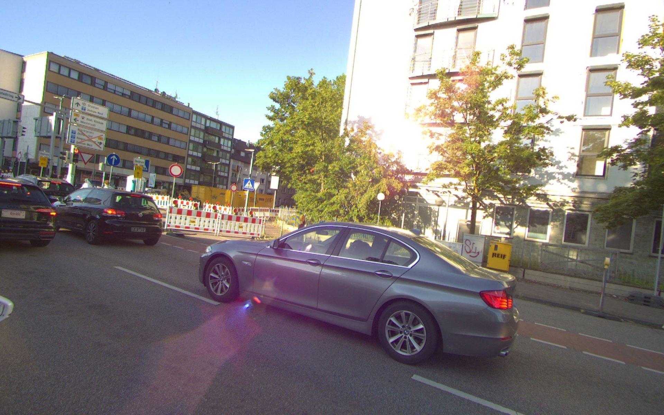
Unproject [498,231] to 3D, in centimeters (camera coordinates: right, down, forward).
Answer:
(874, 75, 1802)

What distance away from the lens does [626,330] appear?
7.52 meters

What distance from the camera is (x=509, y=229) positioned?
17.8 metres

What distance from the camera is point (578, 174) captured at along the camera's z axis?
53.8 feet

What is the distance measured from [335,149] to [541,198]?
10.7 metres

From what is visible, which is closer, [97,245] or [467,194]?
[97,245]

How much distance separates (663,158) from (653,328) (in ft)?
23.9

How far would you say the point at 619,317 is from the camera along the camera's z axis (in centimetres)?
879

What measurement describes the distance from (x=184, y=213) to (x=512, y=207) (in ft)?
52.8

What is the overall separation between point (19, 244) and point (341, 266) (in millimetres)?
7979

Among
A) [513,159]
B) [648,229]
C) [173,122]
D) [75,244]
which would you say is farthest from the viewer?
[173,122]

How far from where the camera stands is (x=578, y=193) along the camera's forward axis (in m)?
16.4

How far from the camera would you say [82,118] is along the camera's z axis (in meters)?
20.1

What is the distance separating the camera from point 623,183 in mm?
15585

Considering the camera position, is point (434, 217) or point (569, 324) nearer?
point (569, 324)

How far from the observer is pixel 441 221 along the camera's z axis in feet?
63.5

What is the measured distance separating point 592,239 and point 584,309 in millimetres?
8823

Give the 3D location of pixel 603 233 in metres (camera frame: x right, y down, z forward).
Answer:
(12.51, 0.75, 15.82)

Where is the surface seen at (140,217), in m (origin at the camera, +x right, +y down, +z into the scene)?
(-5.26, 0.03, 9.29)

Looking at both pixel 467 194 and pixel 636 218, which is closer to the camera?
pixel 636 218

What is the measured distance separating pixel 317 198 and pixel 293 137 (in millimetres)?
5162

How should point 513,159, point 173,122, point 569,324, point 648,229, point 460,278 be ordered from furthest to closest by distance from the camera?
point 173,122 > point 648,229 > point 513,159 > point 569,324 > point 460,278

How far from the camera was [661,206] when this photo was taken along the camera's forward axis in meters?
12.6
